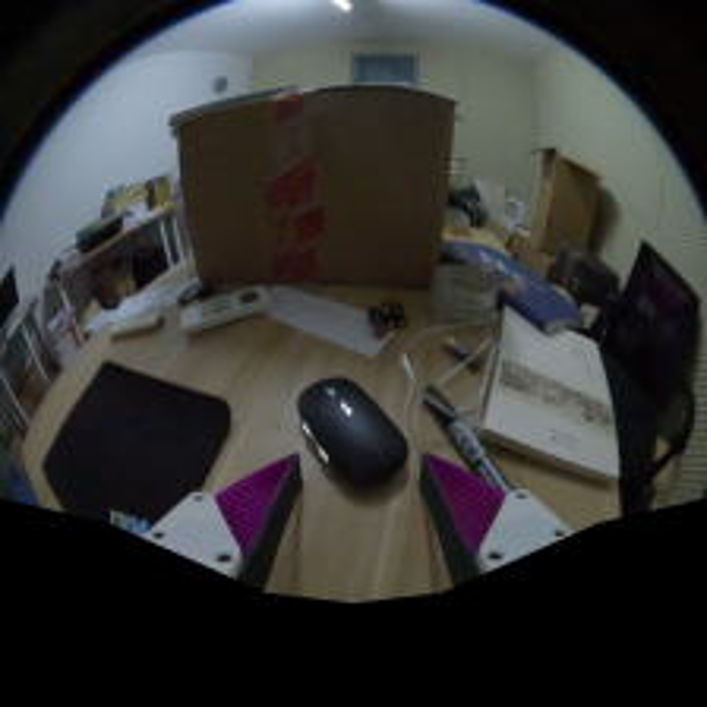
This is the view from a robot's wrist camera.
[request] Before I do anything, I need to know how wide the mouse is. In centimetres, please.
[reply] 5.6 centimetres
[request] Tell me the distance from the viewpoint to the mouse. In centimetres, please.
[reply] 18.6 centimetres
